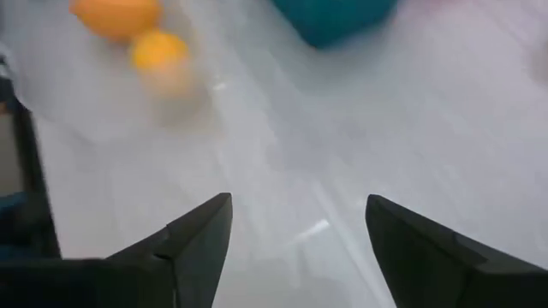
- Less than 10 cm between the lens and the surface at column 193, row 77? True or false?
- false
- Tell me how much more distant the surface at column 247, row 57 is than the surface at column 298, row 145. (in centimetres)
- Around 3.9 cm deeper.
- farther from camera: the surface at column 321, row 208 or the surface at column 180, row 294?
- I'd go with the surface at column 321, row 208.
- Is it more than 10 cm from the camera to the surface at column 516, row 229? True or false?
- true
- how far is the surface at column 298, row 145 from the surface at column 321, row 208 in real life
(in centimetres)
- Estimated: 5.8 cm.
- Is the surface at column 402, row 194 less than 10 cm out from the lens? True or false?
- false
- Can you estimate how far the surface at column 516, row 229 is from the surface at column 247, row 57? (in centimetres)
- Close to 27.6 cm.
